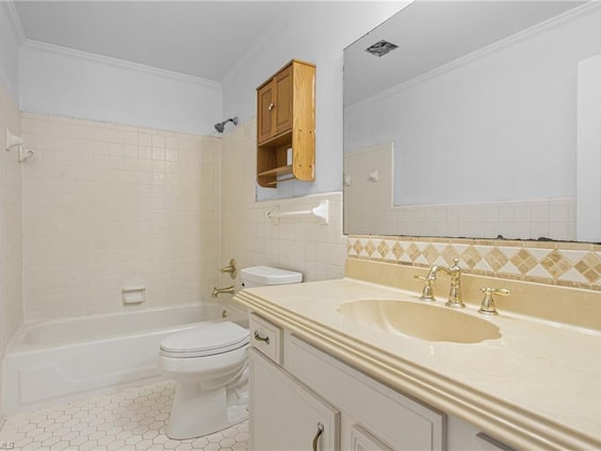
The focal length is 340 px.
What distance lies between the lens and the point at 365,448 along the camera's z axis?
74cm

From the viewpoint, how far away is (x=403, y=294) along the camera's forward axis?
1.24 meters

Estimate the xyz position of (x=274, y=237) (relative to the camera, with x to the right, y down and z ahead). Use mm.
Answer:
(-168, 79, 2224)

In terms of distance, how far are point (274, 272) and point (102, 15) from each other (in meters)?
1.91

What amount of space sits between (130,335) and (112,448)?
74cm

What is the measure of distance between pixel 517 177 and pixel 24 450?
7.72 feet

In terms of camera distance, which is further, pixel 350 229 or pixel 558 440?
pixel 350 229

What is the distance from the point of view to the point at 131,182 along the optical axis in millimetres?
2779

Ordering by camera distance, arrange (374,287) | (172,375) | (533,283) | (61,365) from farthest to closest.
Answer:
1. (61,365)
2. (172,375)
3. (374,287)
4. (533,283)

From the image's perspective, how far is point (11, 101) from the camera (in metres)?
2.13

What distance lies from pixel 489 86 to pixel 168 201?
2556 mm

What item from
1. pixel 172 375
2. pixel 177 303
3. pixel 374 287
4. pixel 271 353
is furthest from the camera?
pixel 177 303

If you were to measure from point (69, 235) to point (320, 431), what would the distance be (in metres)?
2.50

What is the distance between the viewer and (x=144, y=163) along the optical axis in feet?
9.31

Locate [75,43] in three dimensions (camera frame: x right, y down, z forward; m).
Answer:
(-1.60, -1.29, 2.45)

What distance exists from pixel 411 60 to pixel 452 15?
0.64ft

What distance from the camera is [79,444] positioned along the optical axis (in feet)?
5.46

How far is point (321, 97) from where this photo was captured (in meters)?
1.79

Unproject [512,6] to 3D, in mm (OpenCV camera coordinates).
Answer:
(640, -658, 1009)

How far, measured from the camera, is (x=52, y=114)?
2514mm

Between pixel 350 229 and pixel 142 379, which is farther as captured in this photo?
pixel 142 379

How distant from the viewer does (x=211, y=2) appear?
1.97m
